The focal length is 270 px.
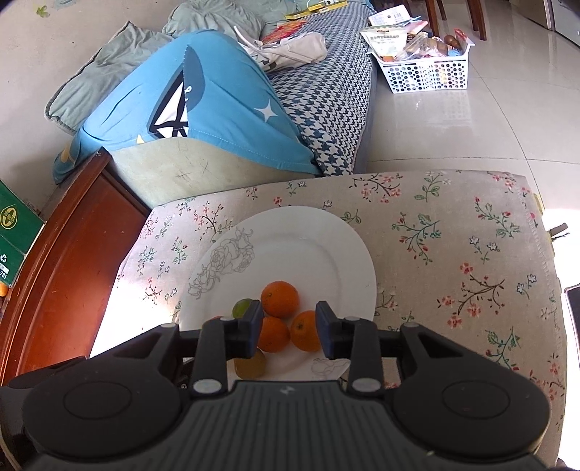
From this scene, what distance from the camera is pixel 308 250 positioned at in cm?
26.1

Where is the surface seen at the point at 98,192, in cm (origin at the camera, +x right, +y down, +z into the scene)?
(-32.2, -8.8, 37.6)

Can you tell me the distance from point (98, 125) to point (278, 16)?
1340mm

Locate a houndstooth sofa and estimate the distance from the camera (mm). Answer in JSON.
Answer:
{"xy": [334, 101], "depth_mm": 476}

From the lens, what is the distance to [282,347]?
0.672ft

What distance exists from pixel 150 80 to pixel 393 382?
38.0cm

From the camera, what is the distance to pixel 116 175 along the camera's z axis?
0.418m

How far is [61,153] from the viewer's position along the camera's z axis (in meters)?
0.459

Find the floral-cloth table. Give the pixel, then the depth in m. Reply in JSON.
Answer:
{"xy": [453, 254], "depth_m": 0.200}

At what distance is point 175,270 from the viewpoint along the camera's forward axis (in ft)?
1.132

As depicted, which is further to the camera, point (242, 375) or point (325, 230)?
point (325, 230)

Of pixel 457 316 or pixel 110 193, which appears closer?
pixel 457 316

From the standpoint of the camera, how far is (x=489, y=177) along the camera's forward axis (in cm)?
21.5

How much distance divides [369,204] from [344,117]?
350mm

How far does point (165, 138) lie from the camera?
0.317 metres

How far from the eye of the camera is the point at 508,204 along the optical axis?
19.3 cm

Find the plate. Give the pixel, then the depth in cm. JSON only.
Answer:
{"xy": [308, 236], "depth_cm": 26.6}

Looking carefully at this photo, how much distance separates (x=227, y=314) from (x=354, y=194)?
0.182 metres

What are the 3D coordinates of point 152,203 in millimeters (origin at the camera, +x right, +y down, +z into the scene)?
(-256, -78, 469)

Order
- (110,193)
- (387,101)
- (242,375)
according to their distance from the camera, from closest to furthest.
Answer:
(242,375), (110,193), (387,101)
